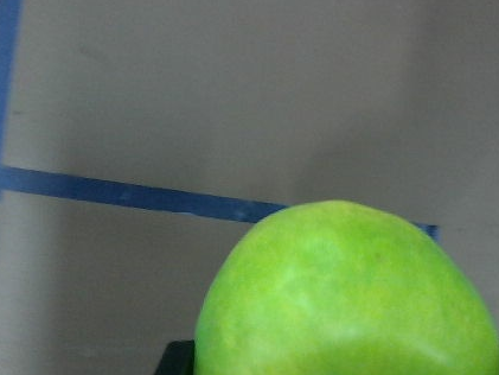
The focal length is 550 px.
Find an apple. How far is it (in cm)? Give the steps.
Pixel: (344, 332)
Edges: (197, 321), (492, 321)
Size in the image = 492 - 197 = 295 px
True size ~ 8.5 cm
Depth = focal length * true size / size in the image = 550 * 8.5 / 295 = 15.8 cm
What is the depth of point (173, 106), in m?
0.23
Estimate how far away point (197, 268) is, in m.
0.24
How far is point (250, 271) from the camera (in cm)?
16.1
